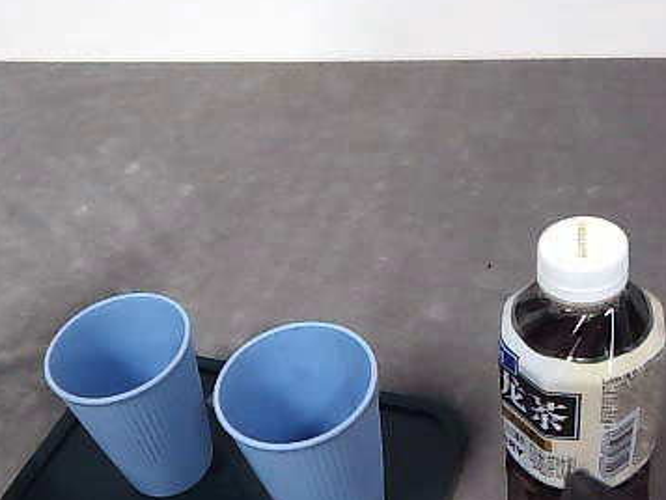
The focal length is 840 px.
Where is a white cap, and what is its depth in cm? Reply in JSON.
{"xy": [584, 247], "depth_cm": 29.9}
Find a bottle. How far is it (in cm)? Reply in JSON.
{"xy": [581, 331], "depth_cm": 30.6}
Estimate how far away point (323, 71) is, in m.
0.85
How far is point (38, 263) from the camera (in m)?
0.72
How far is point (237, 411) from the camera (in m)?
0.44
